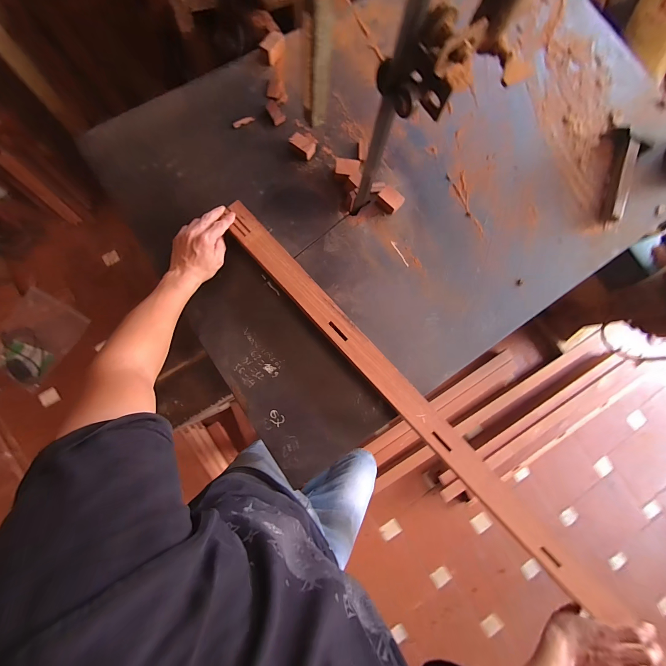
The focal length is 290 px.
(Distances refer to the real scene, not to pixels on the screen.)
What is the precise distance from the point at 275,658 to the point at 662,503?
235.5 cm

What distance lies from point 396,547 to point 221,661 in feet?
4.831

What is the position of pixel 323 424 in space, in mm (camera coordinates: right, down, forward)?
(-18, 183, 580)

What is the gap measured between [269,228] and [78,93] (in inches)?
48.01

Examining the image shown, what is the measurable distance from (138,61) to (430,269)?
1.530 metres

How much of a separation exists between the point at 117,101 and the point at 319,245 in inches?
52.37

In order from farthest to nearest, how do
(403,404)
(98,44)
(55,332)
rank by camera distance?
(55,332), (98,44), (403,404)

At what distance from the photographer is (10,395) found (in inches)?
50.24

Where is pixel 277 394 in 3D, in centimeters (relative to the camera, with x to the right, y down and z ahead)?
(-11.1, 12.2, 58.0)

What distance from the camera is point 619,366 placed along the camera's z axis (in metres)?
1.312

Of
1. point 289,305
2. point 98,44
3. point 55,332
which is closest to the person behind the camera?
point 289,305

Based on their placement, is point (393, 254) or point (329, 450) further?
point (393, 254)

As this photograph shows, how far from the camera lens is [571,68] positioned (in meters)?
0.712

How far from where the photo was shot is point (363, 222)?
0.636m

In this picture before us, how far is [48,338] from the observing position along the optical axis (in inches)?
51.34

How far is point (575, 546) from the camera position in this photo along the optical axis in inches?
54.58

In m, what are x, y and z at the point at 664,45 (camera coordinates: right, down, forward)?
(1.654, -1.434, 1.431)

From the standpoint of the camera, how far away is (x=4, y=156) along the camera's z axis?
1.148 meters

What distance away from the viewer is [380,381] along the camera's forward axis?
54.4 centimetres

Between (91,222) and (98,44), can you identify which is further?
(91,222)

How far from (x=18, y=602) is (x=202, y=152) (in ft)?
2.425

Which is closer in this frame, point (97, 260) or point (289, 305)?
point (289, 305)

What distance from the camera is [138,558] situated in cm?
14.5
